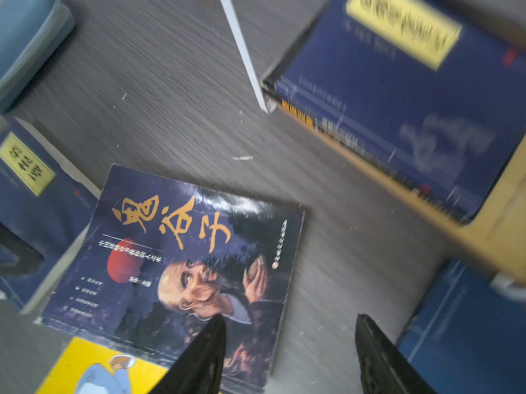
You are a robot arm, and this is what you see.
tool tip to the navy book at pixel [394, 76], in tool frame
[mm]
Right by 88 millimetres, up by 91 millimetres, forward by 145 millimetres
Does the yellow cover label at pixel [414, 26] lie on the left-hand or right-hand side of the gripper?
Right
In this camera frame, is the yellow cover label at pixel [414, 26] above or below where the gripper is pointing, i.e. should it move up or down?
Up
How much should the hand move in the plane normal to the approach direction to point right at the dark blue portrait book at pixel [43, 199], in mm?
Left by 280 millimetres, down by 25 millimetres
